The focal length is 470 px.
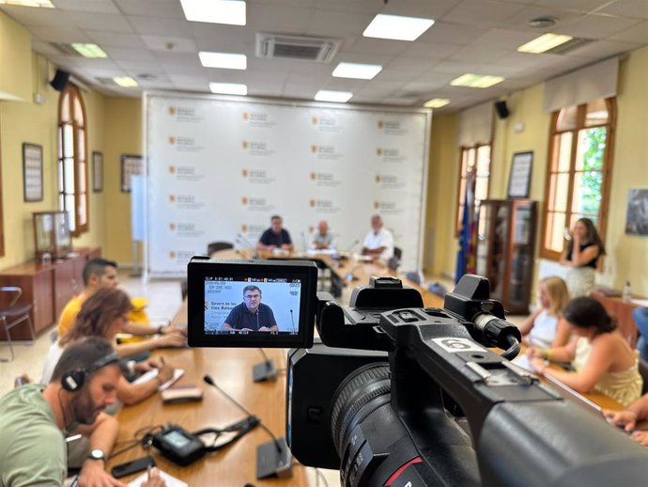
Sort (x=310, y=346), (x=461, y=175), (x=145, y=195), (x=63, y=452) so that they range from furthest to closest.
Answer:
(x=461, y=175) > (x=145, y=195) > (x=63, y=452) > (x=310, y=346)

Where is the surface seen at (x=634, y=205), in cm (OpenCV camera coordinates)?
(303, -37, 461)

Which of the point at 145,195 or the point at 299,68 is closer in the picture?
the point at 299,68

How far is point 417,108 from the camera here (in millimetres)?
8023

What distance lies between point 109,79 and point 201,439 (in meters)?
6.49

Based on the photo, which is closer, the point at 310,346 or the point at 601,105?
the point at 310,346

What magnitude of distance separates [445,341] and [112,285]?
2.89 meters

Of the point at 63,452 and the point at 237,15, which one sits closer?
the point at 63,452

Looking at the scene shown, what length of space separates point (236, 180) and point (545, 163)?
4.58 meters

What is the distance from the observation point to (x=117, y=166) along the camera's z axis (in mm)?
8359

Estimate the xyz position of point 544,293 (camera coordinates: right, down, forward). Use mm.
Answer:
(1521, 347, 3262)

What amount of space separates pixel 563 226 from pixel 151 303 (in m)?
5.39

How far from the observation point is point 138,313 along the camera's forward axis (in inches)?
135

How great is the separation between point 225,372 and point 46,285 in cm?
354

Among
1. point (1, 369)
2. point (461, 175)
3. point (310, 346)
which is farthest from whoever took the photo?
point (461, 175)

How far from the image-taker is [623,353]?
2.44m

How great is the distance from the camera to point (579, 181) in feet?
18.2

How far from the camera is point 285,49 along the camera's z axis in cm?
488

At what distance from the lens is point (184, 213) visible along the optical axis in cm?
762

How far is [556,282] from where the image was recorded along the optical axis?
3.24 m

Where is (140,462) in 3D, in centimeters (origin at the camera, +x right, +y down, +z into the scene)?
(-60, 72, 155)

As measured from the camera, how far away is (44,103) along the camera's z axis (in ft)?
19.0

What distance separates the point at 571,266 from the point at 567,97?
2.05 meters
